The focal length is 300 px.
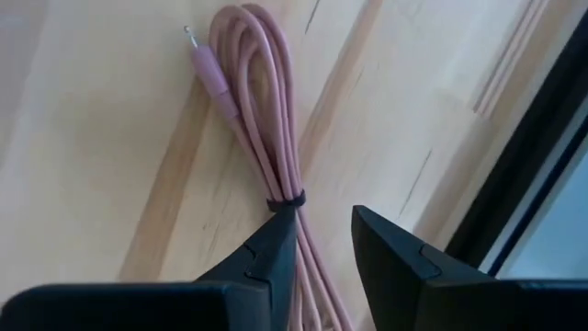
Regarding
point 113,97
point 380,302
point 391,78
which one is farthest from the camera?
point 391,78

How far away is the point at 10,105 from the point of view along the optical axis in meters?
0.092

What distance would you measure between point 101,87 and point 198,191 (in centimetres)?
4.8

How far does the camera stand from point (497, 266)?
0.149 m

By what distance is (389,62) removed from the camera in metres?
0.120

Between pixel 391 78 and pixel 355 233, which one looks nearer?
pixel 355 233

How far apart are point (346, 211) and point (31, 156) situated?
0.119 metres

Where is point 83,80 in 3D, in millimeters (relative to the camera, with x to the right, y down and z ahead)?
(-70, -28, 95)

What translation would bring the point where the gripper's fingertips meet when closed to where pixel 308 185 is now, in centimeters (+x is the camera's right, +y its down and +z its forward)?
(-0.7, -1.1, 1.7)

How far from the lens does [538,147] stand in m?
0.138

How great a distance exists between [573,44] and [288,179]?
0.147 metres

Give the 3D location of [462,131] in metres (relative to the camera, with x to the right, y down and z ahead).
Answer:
(0.076, -0.016, 0.138)

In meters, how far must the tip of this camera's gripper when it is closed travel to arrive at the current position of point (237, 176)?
0.039

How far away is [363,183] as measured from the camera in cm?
13.3

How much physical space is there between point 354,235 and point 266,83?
6.1 cm

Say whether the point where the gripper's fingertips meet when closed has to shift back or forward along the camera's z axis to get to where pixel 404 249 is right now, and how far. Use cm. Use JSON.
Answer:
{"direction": "back", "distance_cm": 3.9}

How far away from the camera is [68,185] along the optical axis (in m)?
0.103

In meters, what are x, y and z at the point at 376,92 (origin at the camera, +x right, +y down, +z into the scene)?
(0.031, -0.030, 0.122)

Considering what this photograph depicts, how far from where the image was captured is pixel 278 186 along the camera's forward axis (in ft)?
0.370

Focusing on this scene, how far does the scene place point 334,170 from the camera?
0.127 metres

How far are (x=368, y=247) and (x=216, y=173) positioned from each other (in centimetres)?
6.3

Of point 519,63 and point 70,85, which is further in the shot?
point 519,63

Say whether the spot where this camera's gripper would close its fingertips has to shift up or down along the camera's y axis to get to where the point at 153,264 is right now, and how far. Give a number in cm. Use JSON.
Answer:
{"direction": "down", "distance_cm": 2.1}

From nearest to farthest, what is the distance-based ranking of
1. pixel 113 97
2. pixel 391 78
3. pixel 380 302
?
pixel 380 302 → pixel 113 97 → pixel 391 78

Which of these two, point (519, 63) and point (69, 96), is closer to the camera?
point (69, 96)

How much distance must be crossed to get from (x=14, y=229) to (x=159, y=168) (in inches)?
2.09

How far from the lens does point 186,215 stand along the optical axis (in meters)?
0.117
